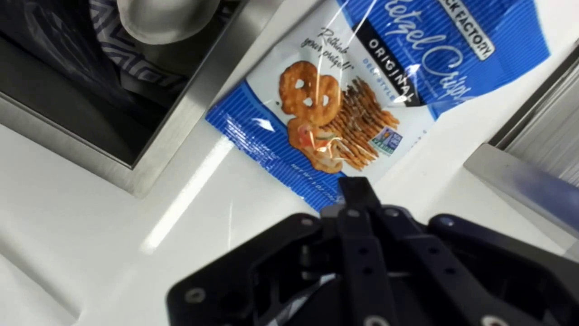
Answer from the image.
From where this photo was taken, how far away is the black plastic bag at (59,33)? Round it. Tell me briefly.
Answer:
About 0.35 meters from the camera.
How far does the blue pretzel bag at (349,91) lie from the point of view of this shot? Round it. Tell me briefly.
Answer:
Approximately 0.21 meters.
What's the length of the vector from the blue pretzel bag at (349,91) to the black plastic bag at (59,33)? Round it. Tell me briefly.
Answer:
They're about 0.33 meters apart.
